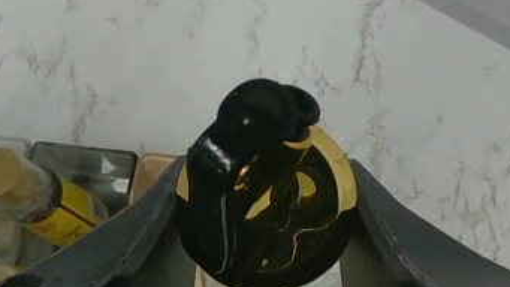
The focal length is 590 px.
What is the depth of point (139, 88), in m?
0.51
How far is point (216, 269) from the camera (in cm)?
12.0
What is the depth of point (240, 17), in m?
0.53
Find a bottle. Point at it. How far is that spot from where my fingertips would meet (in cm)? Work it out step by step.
Where the fingertips would meet: at (268, 172), depth: about 14.9 cm
Bottle: at (54, 208), depth: about 36.2 cm
Forward = object depth - fingertip depth = 36.2 - 14.9 = 21.3 cm
Right of the fingertips: about -13.5 cm
Down from the fingertips: about 5.2 cm
Straight-line distance = sqrt(forward^2 + right^2 + down^2) = sqrt(21.3^2 + (-13.5)^2 + 5.2^2) = 25.7 cm
